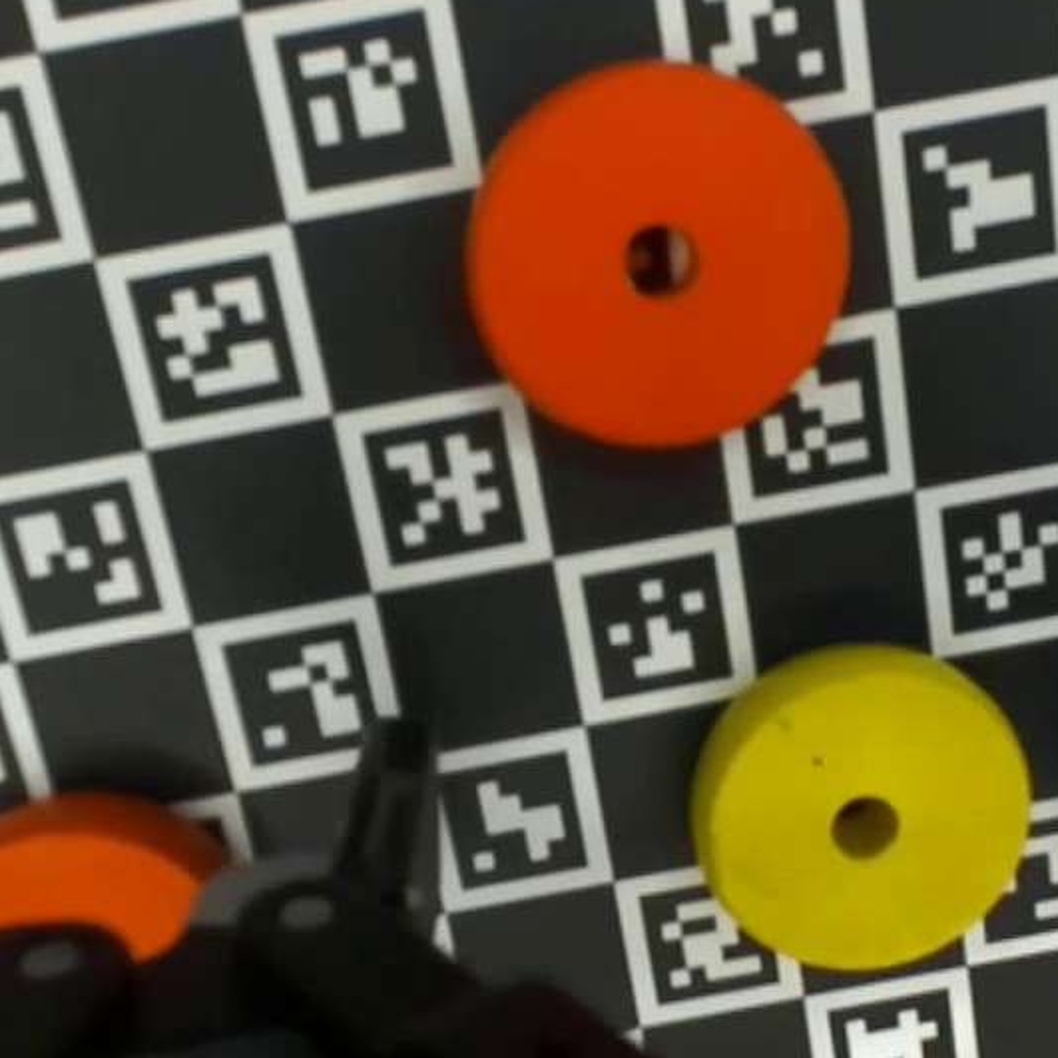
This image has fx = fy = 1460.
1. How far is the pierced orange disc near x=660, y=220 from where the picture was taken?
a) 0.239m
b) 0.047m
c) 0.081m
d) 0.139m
d
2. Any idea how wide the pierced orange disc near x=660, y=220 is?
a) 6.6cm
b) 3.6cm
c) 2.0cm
b
